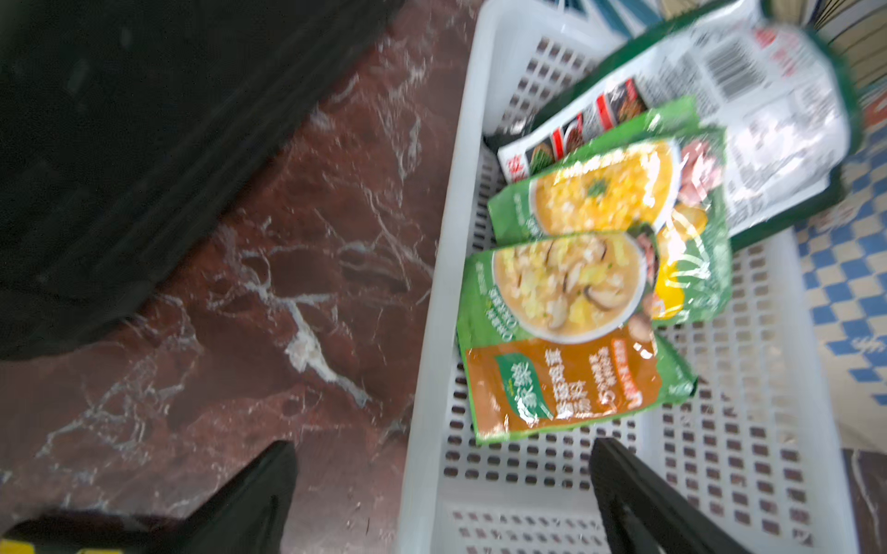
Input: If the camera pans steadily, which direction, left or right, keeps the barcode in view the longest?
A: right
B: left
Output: A
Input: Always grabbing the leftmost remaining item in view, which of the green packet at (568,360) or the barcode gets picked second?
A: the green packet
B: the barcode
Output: B
